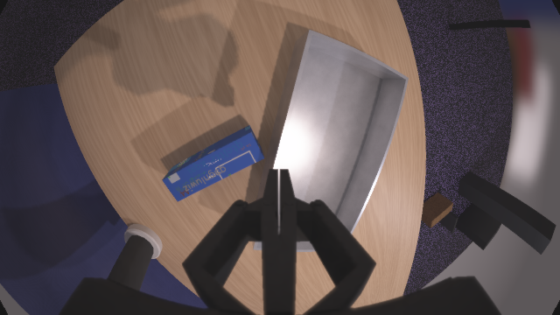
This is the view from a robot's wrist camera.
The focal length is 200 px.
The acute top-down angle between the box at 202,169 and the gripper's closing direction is 24 deg.
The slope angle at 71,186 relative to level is 90 deg.
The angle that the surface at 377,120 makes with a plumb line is 1 deg.
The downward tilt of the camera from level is 68 deg.
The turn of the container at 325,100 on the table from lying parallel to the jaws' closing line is 76 deg.
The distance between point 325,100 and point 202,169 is 21.2 centimetres.
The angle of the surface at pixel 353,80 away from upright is 90 deg.
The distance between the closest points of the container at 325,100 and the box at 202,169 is 1.2 centimetres.
